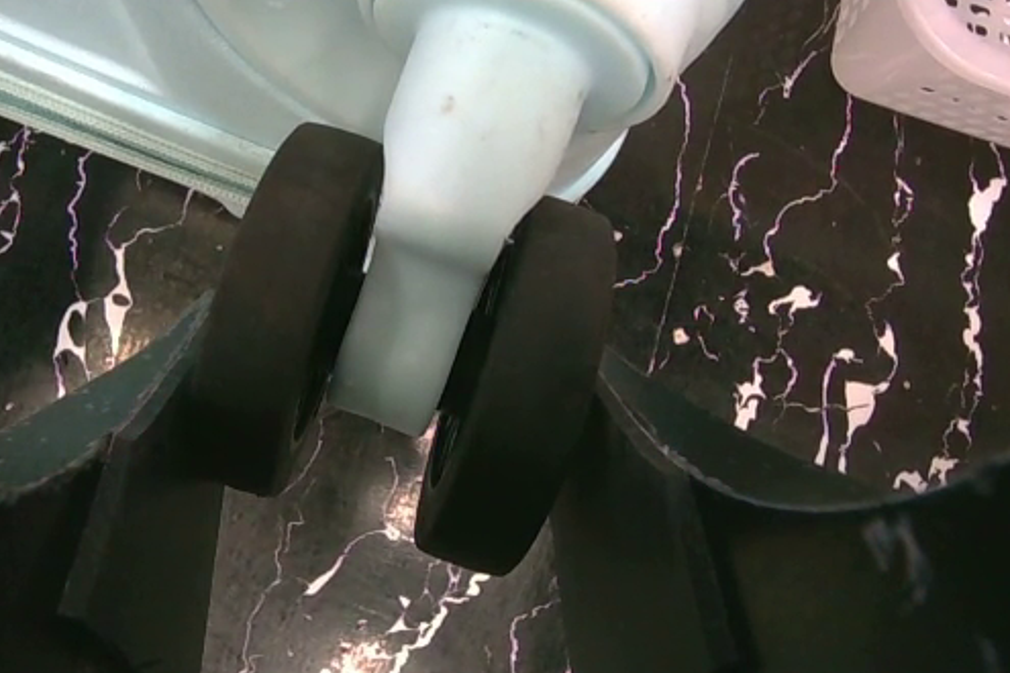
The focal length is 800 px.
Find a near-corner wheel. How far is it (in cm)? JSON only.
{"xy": [521, 388], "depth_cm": 10.6}
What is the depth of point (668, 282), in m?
0.334
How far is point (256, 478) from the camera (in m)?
0.116
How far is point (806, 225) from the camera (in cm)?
34.3
